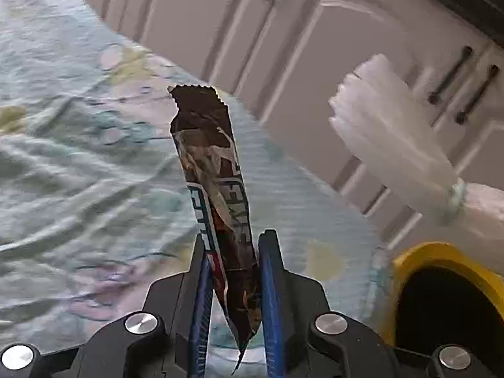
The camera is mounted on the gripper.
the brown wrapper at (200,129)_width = 1.4 cm
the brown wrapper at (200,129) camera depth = 10.9 cm
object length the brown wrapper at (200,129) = 7.7 cm
